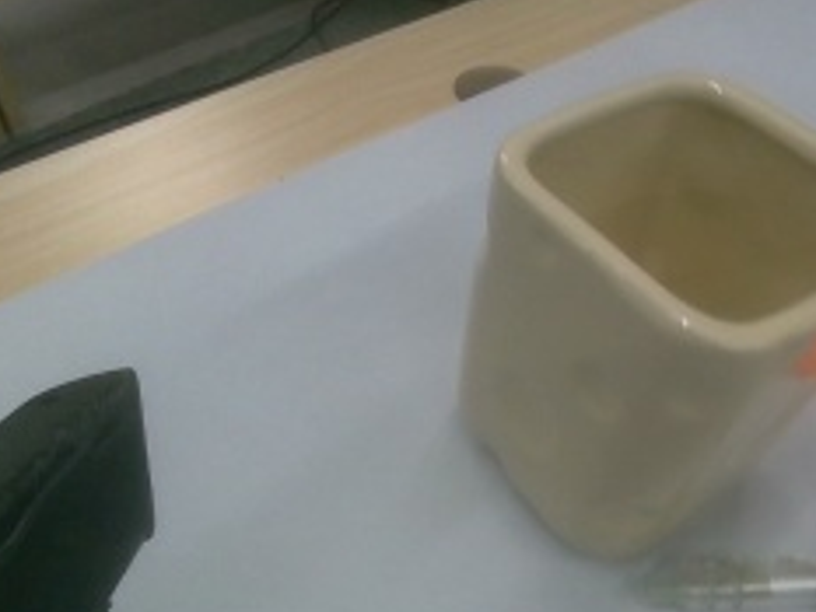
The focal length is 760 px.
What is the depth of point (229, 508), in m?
0.23
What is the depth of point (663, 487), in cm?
19.2
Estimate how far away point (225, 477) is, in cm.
24.1
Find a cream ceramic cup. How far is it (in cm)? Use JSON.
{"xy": [705, 246], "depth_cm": 22.8}
